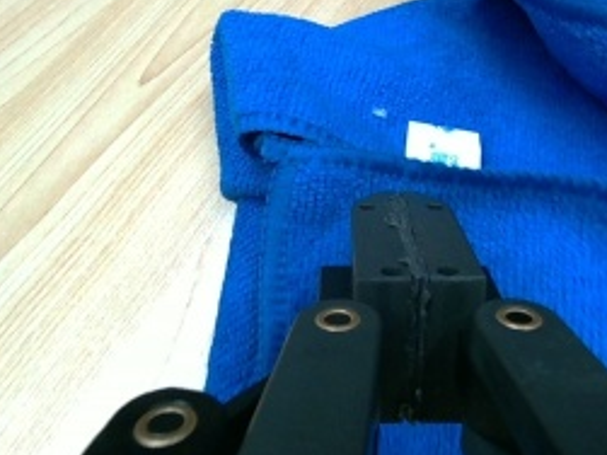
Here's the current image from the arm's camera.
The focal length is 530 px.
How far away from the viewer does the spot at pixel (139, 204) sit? 175 mm.
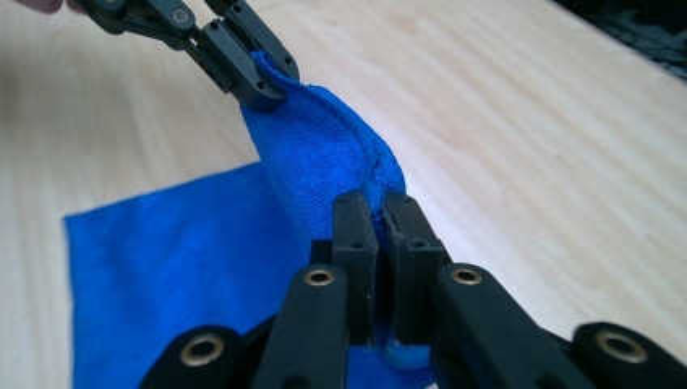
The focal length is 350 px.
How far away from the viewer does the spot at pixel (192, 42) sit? 142 mm.
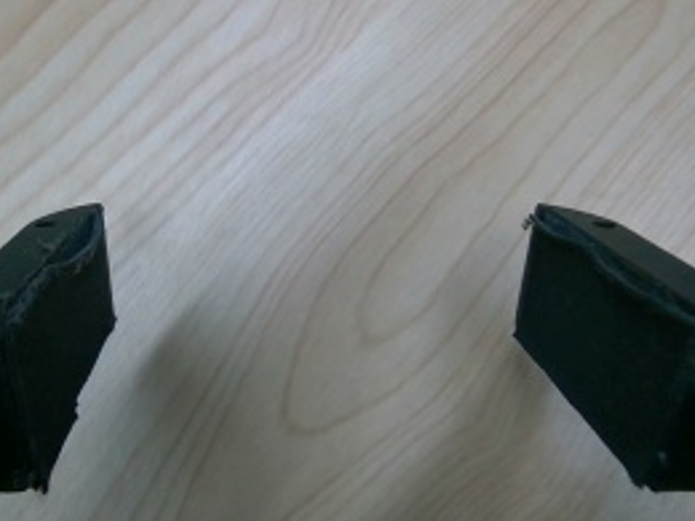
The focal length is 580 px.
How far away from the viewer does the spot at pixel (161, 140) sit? 125 mm.
